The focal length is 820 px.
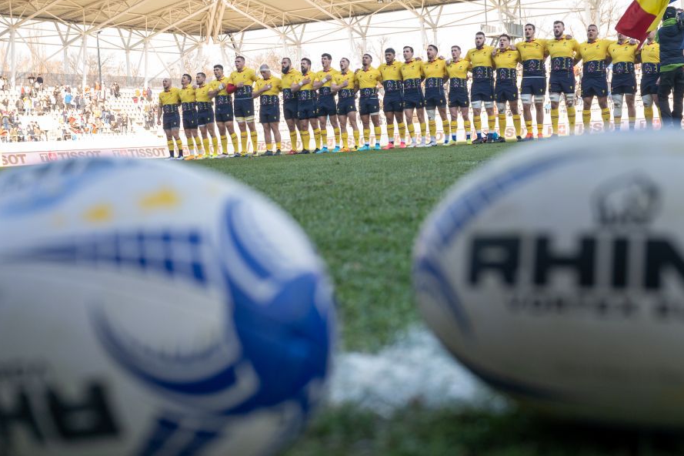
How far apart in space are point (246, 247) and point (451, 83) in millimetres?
15664

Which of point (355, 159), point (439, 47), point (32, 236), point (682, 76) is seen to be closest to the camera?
point (32, 236)

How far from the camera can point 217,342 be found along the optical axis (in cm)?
139

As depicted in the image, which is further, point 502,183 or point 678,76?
point 678,76

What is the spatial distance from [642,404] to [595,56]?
44.8 feet

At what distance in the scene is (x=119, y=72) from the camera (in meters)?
45.3

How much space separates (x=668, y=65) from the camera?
10.7 m

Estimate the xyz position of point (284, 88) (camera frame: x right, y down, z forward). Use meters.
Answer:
(-1.26, -3.05, 17.99)

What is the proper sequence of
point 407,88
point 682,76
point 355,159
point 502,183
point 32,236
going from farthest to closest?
point 407,88
point 355,159
point 682,76
point 502,183
point 32,236

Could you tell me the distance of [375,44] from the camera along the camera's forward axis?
164 feet

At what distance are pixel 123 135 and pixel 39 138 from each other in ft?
10.4

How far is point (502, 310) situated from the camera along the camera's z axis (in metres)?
1.60

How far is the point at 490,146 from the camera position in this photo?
45.8ft

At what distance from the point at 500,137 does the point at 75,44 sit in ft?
89.9

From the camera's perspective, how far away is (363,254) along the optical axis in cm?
384

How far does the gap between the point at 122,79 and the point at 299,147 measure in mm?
22056

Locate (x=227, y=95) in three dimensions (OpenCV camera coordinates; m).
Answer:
(-2.58, -3.00, 18.61)

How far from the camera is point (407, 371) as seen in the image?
2.21 meters

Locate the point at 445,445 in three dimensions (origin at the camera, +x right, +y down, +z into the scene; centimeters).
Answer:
(22, 45, 170)

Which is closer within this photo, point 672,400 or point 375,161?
point 672,400

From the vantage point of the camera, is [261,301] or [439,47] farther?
[439,47]

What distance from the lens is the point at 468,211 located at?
1713 millimetres

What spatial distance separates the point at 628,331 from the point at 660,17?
35.1 feet
